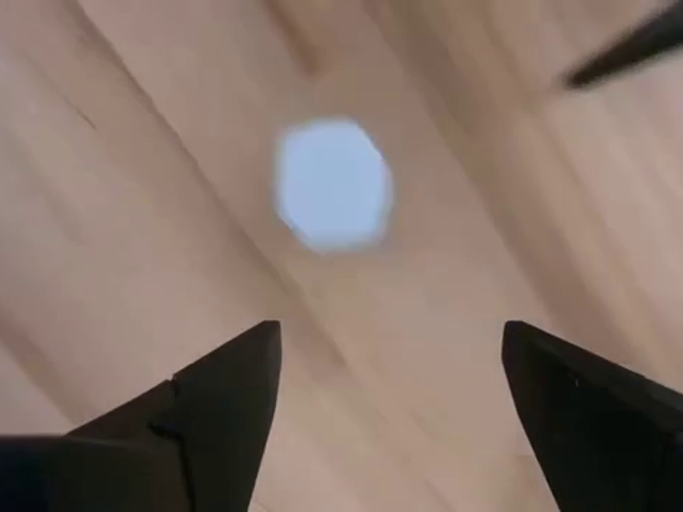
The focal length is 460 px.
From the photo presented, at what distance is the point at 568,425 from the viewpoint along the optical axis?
7.9 cm

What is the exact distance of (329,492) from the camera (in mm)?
267

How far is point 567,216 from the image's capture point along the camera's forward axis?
0.252 m

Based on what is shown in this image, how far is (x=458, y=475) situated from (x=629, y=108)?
0.752ft

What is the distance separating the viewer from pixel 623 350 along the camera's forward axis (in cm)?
26.6

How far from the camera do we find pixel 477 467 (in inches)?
10.65

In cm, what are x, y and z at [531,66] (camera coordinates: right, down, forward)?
(10.0, -10.0, 24.0)

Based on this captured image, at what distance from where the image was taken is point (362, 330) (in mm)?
254

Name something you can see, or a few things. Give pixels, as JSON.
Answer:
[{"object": "blurred white cap", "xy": [333, 185]}]

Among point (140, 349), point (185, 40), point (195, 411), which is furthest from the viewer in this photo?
point (140, 349)

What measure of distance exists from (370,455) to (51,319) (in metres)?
0.188

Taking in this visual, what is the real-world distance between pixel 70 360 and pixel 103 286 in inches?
1.75

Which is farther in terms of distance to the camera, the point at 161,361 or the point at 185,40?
the point at 161,361

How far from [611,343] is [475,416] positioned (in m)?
0.090

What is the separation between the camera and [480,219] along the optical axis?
0.819 ft

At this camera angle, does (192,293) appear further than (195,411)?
Yes

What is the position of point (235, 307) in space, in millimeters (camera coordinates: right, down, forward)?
(-56, 28, 249)

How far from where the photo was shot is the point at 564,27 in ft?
0.780
